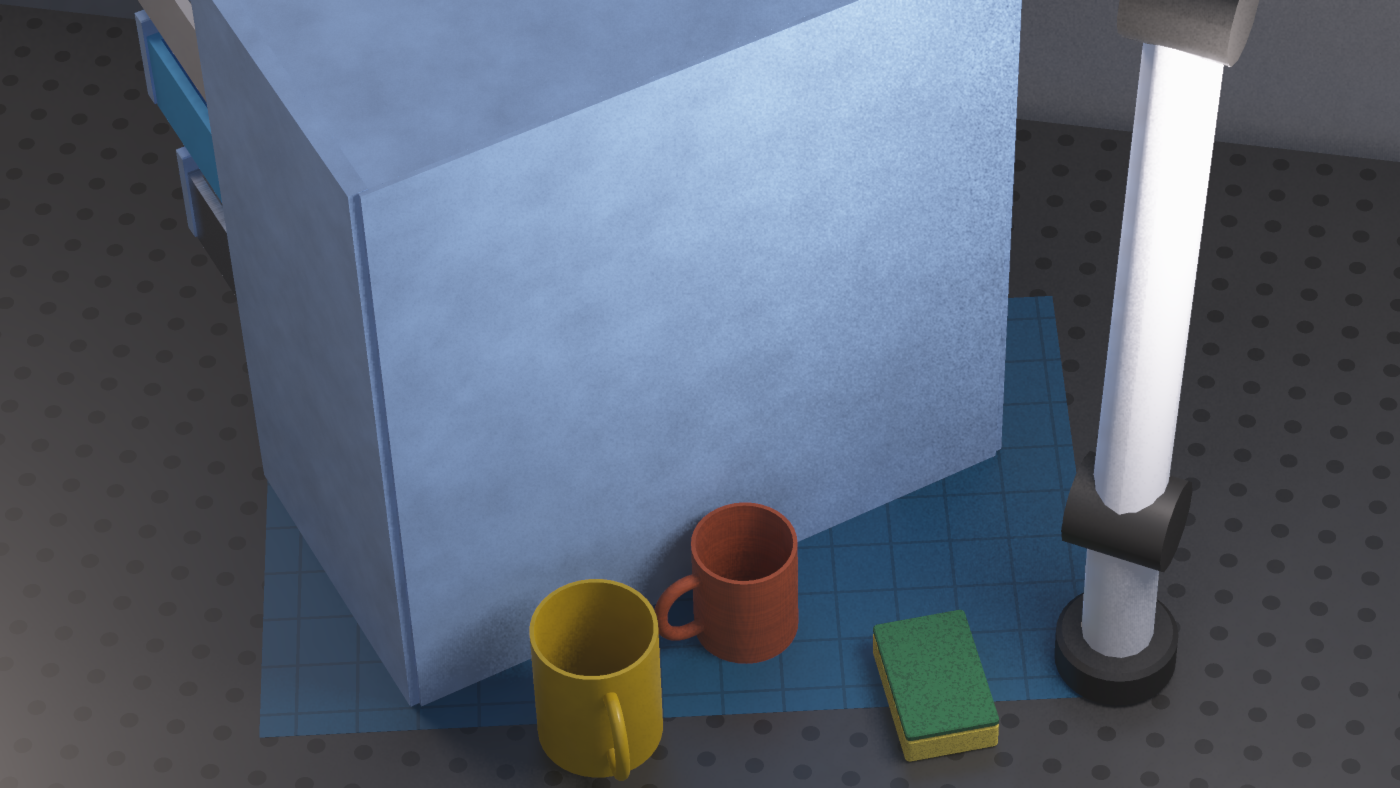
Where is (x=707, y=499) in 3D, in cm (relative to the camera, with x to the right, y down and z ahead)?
(0.5, 7.4, 295.4)

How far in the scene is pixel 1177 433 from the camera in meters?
3.104

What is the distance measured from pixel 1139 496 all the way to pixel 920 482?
301 mm

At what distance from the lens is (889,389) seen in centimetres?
297.3

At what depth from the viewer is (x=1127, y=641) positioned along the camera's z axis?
290.9 centimetres

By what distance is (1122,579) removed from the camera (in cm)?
285.8

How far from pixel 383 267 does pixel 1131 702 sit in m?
0.655

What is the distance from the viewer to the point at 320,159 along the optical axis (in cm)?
259.6

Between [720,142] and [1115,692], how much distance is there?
510mm

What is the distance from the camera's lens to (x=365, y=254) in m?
2.613

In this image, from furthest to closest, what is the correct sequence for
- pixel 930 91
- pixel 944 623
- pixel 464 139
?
pixel 944 623 > pixel 930 91 > pixel 464 139

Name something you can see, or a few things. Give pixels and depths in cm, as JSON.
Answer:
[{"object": "mug", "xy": [597, 678], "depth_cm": 282.5}]

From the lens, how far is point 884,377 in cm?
296.1

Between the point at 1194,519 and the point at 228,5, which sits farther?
the point at 1194,519

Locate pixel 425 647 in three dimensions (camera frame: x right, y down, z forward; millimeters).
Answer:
(-190, 175, 2908)

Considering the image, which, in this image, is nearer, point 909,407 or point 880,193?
point 880,193

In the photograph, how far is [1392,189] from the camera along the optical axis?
326.5 centimetres

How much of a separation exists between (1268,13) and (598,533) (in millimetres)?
753
